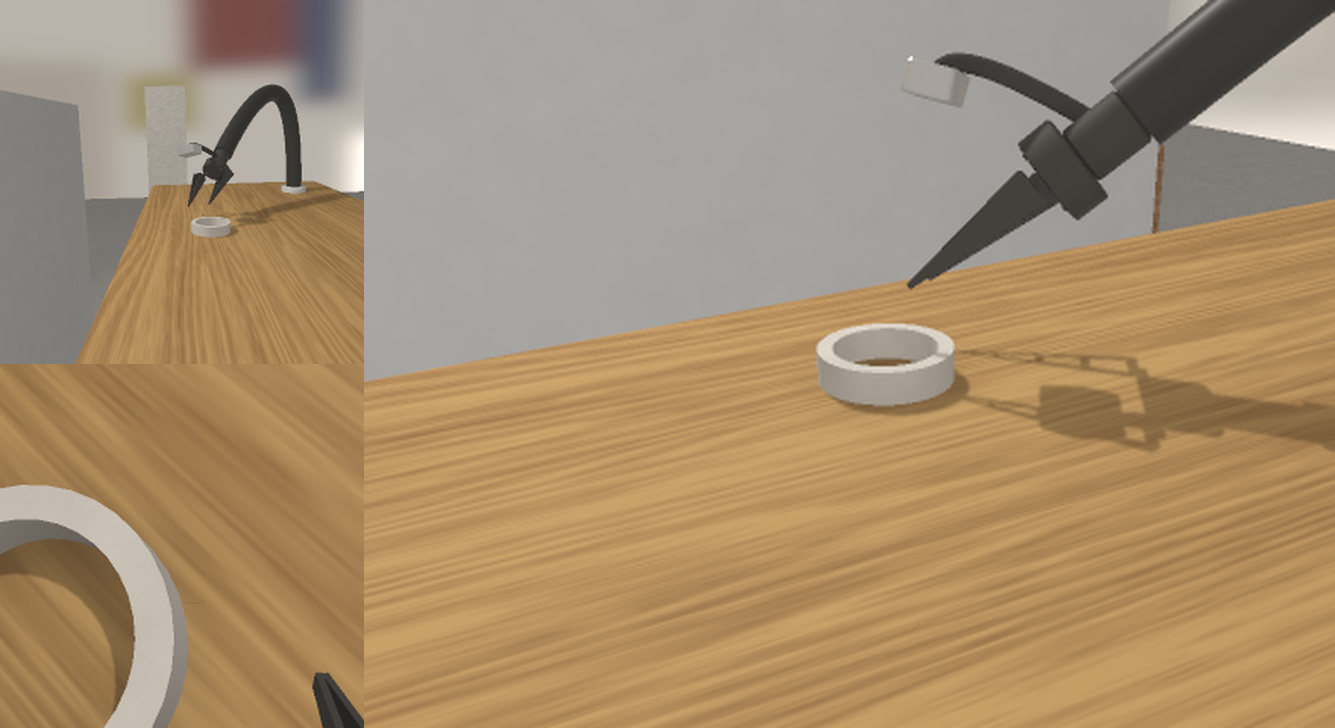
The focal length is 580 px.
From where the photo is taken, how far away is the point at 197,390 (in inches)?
8.08

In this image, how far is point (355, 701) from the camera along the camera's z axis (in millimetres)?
171

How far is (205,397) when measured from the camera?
204 mm

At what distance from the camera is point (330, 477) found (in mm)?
189

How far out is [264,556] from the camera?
0.612 feet

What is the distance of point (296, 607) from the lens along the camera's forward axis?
0.593 ft

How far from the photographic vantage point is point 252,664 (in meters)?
0.18

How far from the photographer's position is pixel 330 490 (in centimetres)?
18.8

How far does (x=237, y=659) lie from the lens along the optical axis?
0.18 m
